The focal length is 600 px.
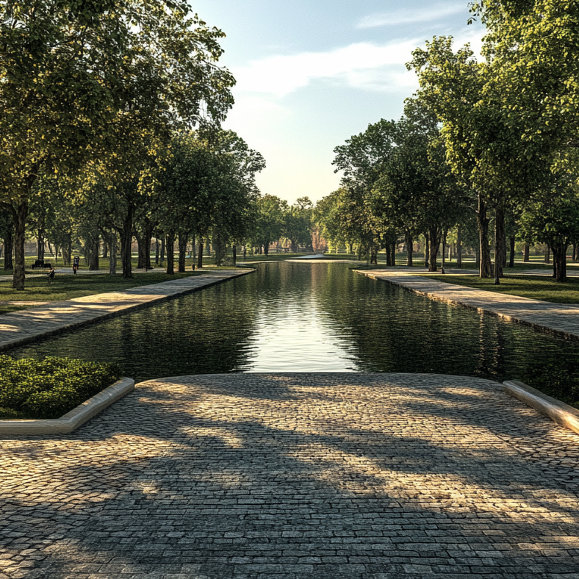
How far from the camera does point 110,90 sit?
16035 millimetres

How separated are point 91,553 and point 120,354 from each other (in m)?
9.53

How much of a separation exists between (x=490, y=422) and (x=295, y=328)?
9.98m

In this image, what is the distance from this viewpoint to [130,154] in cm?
2036

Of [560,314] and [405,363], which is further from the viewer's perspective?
[560,314]

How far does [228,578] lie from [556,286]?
3431 centimetres

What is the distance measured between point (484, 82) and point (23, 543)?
25.6 metres

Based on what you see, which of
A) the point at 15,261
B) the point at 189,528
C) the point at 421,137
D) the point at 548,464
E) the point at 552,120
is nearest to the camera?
the point at 189,528

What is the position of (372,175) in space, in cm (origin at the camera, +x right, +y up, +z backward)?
(879, 1215, -6301)

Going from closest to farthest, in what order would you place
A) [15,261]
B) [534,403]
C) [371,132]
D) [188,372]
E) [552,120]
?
[534,403] → [188,372] → [552,120] → [15,261] → [371,132]

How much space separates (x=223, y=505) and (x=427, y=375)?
646 cm

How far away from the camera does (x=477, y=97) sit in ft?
75.7

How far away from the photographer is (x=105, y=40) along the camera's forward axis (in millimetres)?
15313

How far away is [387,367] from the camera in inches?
476

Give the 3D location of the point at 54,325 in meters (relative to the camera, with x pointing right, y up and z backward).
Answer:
(-6.70, -1.02, -17.33)

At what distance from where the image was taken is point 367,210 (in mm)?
62016

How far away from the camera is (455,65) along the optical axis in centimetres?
2933

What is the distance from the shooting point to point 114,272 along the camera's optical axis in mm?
48409

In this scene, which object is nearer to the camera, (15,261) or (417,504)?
(417,504)

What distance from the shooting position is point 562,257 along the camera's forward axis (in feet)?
127

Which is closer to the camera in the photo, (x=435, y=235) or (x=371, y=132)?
(x=435, y=235)

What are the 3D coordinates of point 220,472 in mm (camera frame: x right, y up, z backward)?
(-686, -1810, -6067)

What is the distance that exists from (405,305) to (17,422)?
62.1 feet
